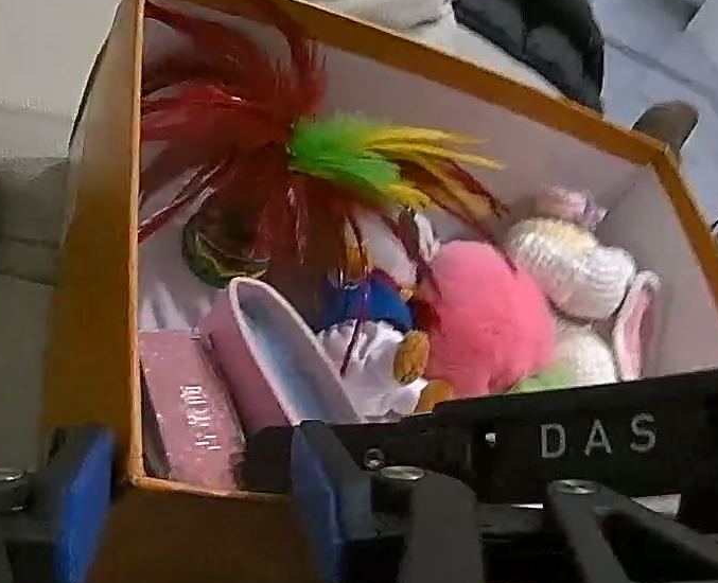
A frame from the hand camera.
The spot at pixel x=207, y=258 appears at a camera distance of 33.4 centimeters.
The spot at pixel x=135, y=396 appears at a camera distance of 15.8 centimeters.
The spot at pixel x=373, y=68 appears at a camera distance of 33.2 centimeters.
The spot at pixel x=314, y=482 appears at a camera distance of 11.8 centimeters.
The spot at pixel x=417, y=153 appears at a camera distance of 30.9 centimeters.
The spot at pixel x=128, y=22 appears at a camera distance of 24.7 centimeters.
